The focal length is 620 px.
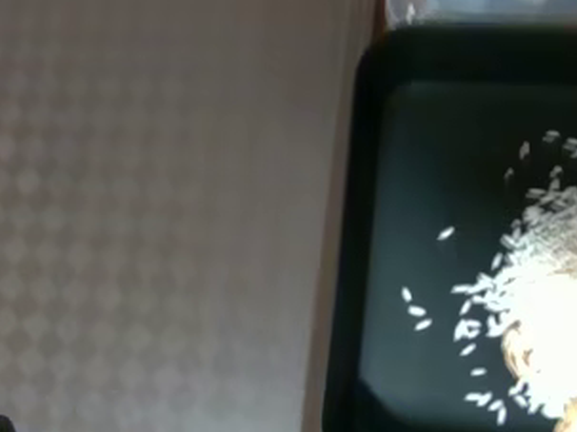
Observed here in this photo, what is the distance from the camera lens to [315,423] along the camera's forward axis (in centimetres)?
26.9

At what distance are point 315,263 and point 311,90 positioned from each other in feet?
0.273

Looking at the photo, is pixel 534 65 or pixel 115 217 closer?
pixel 534 65

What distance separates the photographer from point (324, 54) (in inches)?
11.83

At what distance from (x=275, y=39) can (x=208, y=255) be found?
0.364 feet

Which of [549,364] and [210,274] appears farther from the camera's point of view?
[210,274]

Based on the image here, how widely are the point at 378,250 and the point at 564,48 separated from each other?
0.376 feet

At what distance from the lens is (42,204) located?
0.316 m

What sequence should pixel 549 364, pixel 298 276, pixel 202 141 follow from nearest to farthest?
1. pixel 549 364
2. pixel 298 276
3. pixel 202 141

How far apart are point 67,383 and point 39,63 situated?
6.53 inches

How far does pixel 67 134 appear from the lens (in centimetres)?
32.1

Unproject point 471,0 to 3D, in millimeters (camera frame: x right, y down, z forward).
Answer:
(85, -99, 285)

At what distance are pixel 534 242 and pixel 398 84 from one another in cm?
9.4

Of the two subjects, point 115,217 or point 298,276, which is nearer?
point 298,276

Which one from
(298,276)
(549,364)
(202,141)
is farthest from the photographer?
(202,141)

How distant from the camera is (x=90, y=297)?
302mm

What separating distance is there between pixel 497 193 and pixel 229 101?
134 millimetres

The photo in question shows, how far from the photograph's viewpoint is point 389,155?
0.285 metres

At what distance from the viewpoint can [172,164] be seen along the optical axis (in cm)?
30.6

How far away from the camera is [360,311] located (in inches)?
10.72

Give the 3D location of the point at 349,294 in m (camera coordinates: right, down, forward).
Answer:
(0.027, 0.034, 0.267)

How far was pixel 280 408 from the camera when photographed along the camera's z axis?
274 mm

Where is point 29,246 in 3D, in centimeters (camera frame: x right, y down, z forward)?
(-12.9, 1.5, 31.4)
